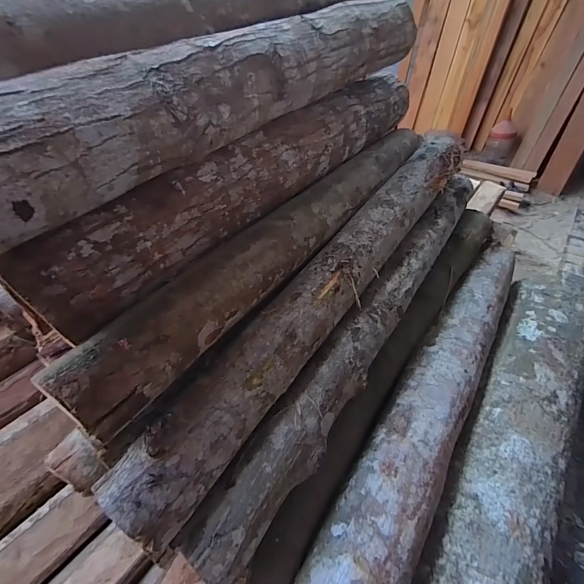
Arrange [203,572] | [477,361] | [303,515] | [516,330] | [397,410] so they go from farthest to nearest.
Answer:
[516,330] > [477,361] > [397,410] > [303,515] > [203,572]

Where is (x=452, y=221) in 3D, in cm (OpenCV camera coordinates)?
(43.7, -19.1, 85.7)

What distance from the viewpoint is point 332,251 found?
2.065 feet

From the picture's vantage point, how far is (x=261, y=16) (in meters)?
0.623

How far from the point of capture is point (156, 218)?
48.4 centimetres

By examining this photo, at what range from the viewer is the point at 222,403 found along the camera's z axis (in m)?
0.447

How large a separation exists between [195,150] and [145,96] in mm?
88

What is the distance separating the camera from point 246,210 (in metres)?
0.608

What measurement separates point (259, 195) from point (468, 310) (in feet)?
1.947

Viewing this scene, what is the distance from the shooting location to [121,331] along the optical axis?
1.368 feet

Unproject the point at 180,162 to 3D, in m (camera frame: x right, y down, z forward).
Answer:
(-0.167, -0.193, 0.470)

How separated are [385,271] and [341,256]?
0.467 feet

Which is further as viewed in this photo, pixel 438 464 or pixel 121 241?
pixel 438 464

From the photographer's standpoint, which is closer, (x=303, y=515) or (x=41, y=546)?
(x=303, y=515)

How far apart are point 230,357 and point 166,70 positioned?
411 millimetres

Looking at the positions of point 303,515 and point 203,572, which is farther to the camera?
point 303,515

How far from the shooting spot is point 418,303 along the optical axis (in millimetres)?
813

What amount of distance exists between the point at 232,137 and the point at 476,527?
76.7 cm

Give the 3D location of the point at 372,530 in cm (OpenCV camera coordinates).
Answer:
(11.9, 35.2, 46.6)

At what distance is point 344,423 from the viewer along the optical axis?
0.593 m

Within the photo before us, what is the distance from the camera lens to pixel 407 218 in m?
0.740

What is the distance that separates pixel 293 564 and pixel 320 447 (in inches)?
6.84

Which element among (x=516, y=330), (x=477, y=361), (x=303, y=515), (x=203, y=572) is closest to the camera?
(x=203, y=572)
